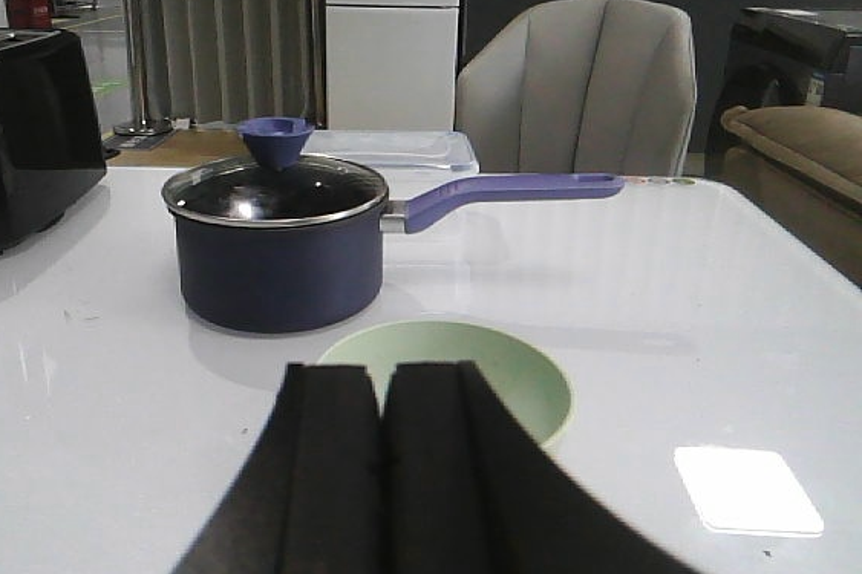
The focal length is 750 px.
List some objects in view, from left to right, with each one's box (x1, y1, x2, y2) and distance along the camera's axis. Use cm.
dark blue saucepan: [162, 150, 623, 334]; 52.2 cm
light green bowl: [318, 321, 573, 445]; 41.8 cm
brown cushion: [721, 106, 862, 204]; 141.4 cm

